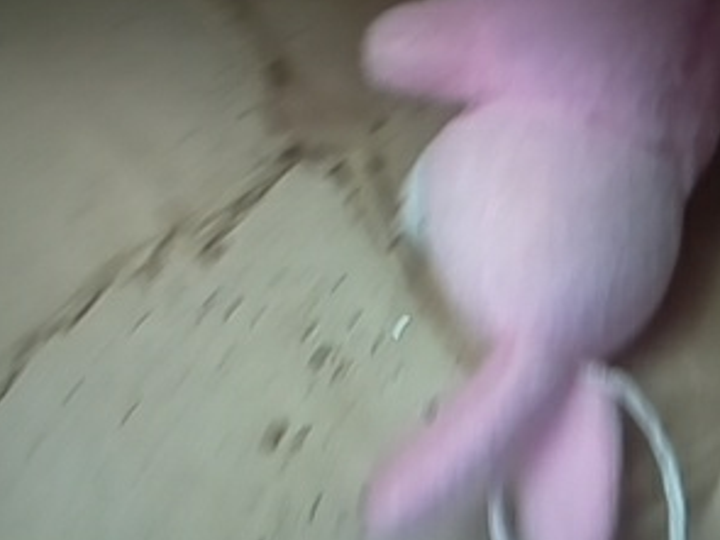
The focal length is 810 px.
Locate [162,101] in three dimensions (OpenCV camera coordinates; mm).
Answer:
(-38, -32, 164)

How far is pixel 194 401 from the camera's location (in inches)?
5.79

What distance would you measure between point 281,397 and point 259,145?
1.90 inches

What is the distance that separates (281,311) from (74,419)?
4.2cm

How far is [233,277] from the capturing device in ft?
0.50

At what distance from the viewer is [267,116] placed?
0.527ft

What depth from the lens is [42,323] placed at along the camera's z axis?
15.5cm

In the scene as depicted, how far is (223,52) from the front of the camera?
166 mm

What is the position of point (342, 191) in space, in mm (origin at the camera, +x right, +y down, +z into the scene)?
(-3, -15, 154)

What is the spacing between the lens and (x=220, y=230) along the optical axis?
0.510ft

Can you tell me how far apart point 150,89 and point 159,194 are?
22 mm

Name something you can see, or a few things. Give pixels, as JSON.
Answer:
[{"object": "soft pale-pink plush bunny", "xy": [560, 182]}]

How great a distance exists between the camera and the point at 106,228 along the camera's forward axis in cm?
15.9

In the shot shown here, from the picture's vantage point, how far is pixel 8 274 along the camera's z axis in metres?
0.16
